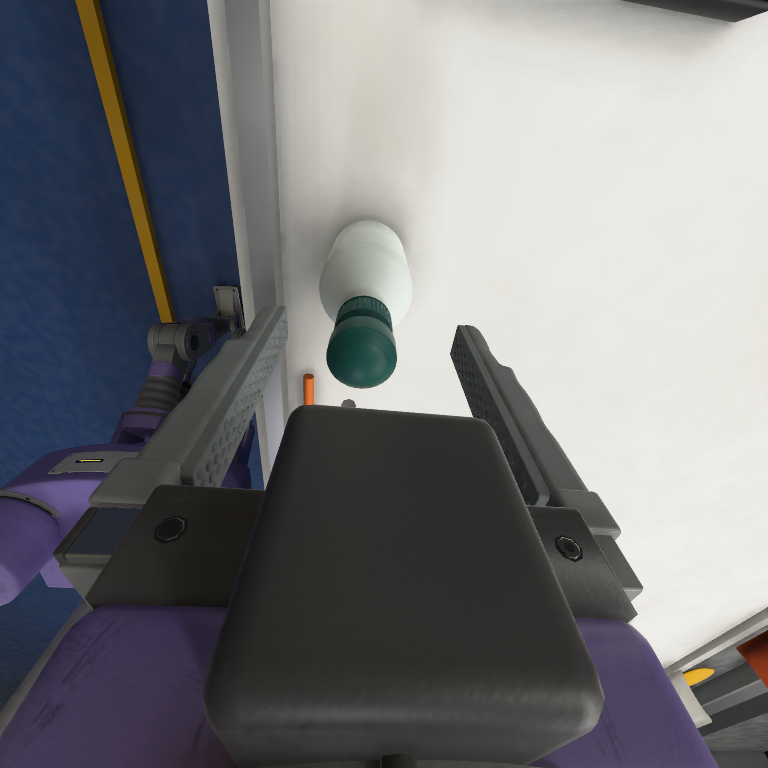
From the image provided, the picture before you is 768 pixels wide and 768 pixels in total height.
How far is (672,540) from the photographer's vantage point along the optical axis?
0.597 m

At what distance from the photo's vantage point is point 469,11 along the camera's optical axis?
0.226m

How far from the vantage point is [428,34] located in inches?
9.12

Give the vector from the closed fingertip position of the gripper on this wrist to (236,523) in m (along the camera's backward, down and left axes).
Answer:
(0.110, 0.049, 0.019)

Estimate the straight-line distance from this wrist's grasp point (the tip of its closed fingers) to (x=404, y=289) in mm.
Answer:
73

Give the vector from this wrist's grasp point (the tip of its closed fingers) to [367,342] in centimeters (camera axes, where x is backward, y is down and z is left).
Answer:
(1.4, 0.7, 0.2)

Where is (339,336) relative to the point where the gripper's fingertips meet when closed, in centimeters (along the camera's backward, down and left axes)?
(1.2, 0.4, 1.4)

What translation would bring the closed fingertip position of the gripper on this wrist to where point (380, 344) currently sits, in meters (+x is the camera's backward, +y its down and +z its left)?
(0.012, 0.008, -0.004)

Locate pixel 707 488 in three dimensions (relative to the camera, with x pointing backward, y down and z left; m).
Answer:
(-0.516, 0.159, -0.491)

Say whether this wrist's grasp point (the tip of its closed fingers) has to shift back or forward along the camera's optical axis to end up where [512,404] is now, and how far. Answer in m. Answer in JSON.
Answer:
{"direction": "back", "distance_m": 0.054}

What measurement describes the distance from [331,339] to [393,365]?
0.032 meters

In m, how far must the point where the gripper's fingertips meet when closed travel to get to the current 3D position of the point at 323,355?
0.214

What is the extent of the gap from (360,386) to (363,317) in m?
0.033

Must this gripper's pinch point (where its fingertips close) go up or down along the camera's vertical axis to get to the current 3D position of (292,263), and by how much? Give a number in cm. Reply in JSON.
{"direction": "up", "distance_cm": 8.6}

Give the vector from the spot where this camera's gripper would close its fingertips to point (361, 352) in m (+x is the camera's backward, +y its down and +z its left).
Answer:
(0.015, 0.012, 0.004)

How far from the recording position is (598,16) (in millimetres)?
228

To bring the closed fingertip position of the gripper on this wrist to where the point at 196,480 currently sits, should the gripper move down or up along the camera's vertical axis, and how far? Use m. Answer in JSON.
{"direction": "down", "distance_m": 0.048}

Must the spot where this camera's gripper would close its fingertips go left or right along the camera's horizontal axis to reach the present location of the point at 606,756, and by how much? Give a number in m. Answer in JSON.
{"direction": "right", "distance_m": 0.031}

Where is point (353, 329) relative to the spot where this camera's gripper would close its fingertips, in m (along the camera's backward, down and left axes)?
(0.014, 0.001, 0.008)

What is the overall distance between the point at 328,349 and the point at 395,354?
31 mm
